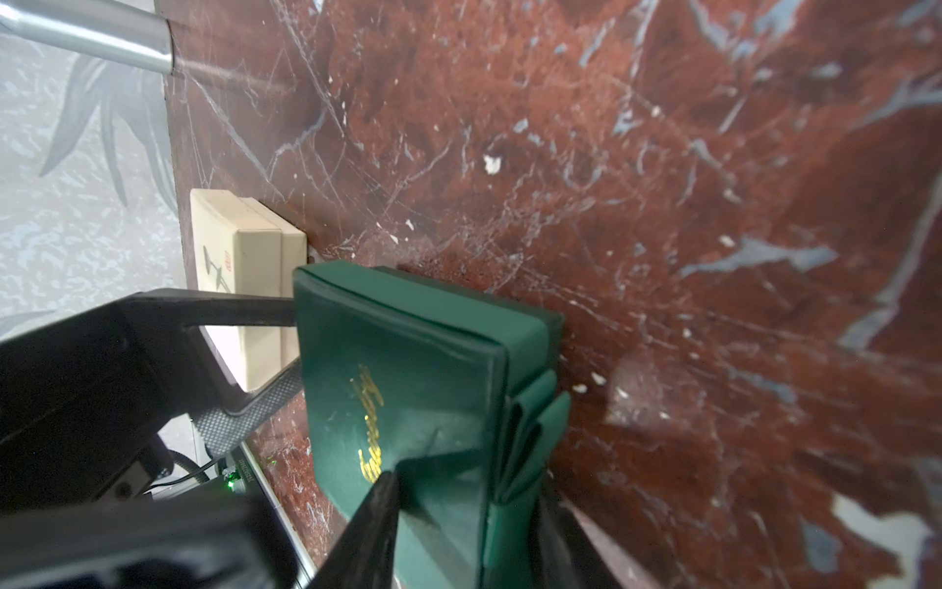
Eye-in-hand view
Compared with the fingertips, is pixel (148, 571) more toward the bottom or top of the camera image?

bottom

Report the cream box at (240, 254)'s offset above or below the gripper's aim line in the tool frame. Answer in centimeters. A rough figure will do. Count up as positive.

3

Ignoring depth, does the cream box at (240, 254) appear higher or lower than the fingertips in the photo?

higher

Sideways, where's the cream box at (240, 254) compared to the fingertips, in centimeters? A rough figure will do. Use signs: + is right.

-11

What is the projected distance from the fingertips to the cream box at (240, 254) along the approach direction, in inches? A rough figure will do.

3

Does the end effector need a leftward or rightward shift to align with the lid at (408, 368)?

left

